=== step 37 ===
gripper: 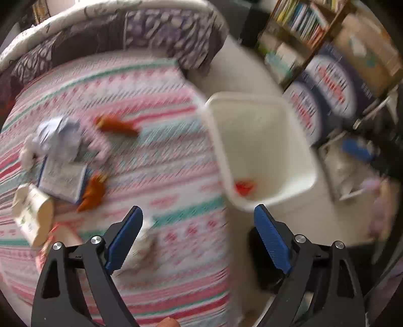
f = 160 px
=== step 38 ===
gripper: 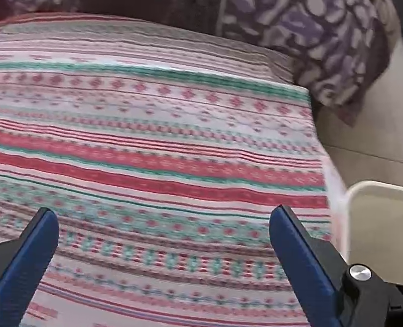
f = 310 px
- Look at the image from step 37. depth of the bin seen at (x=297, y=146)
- 30.8 centimetres
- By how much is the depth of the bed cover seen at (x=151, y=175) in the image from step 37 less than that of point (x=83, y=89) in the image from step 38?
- 13.7 centimetres
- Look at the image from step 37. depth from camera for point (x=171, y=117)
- 24.3 centimetres
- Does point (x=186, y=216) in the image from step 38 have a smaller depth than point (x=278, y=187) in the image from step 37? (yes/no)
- yes
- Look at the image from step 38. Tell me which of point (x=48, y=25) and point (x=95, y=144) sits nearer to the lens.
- point (x=95, y=144)
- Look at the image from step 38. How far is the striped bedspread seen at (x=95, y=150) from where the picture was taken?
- 29.8 centimetres
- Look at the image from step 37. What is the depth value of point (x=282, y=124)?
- 34.1 centimetres
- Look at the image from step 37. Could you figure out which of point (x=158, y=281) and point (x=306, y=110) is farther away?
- point (x=306, y=110)
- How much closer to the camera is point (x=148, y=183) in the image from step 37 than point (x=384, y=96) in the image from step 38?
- 60.7 centimetres
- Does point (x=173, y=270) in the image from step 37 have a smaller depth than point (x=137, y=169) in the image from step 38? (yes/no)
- yes
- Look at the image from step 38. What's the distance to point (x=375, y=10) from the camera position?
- 44.3 centimetres
